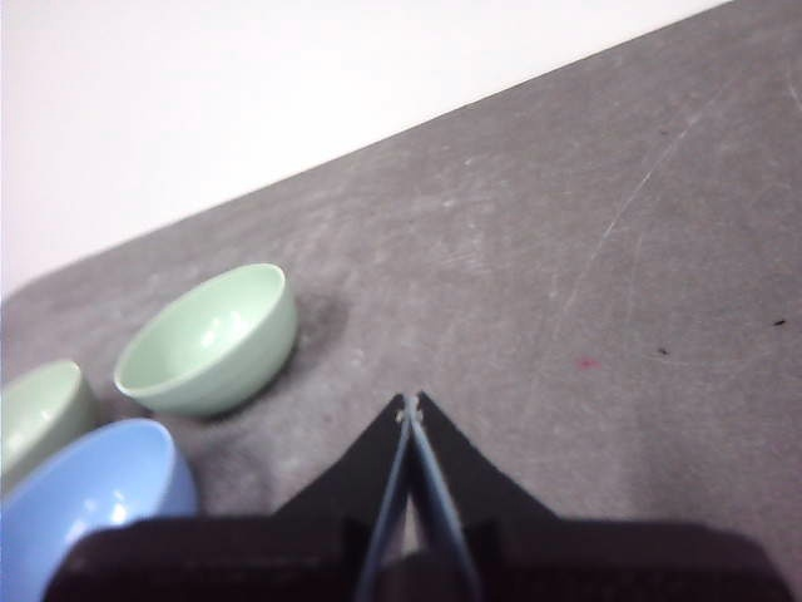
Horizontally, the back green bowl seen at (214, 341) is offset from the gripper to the left.
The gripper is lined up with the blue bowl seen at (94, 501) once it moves 19.0 cm left and 16.4 cm down.
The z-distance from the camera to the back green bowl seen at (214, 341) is 46.5 cm.
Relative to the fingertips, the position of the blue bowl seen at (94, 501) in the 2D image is lower.
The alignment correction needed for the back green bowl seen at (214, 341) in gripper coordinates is 16.0 cm left and 12.8 cm down.
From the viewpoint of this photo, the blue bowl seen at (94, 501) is 34.2 cm away.
